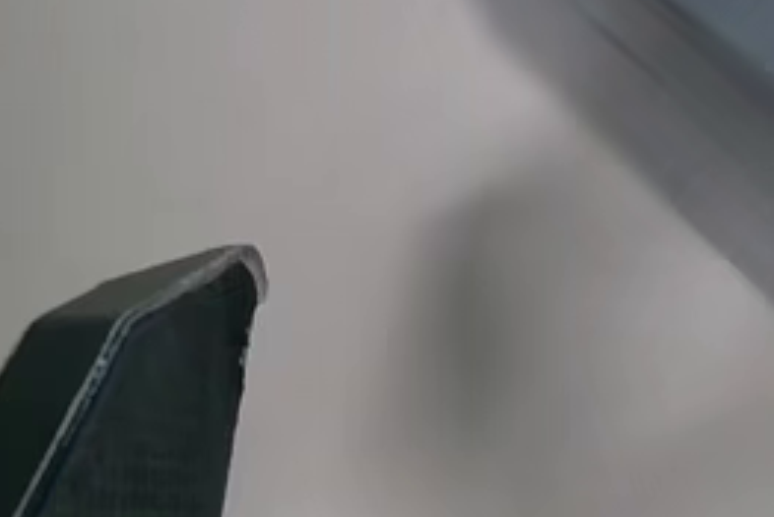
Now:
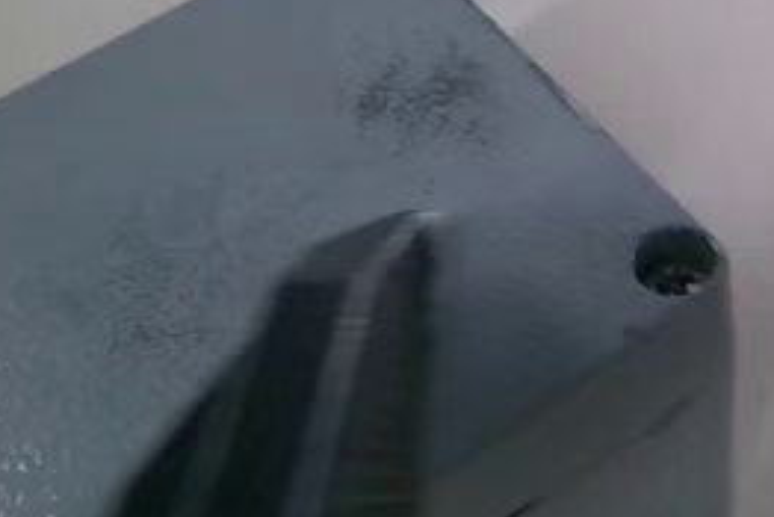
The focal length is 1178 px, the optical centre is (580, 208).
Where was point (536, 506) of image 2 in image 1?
moved
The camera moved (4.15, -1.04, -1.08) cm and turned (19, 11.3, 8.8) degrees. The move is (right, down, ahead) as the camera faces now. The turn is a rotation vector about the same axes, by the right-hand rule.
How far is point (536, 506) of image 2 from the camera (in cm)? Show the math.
In image 1: it moved, so can't triangulate
Depth by eye ≈ 10.9 cm
